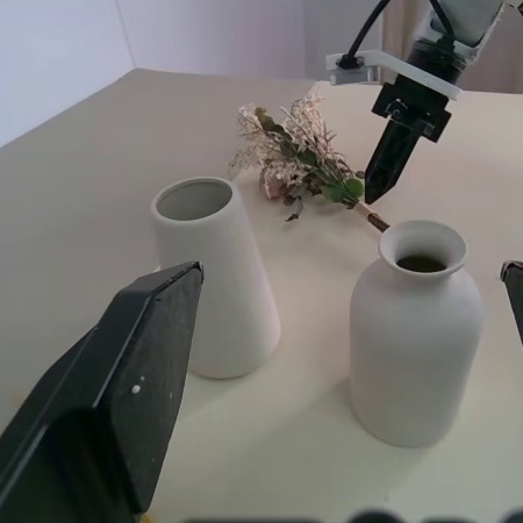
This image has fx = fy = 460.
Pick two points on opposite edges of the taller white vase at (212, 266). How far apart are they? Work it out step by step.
Real size ≈ 14.5 cm
Opposite edges: (188, 180), (243, 374)
Size in pixels = √((243 - 188)² + (374 - 180)²) = 202 px
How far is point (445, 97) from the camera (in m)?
0.390
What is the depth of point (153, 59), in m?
0.967
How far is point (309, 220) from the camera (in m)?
0.490
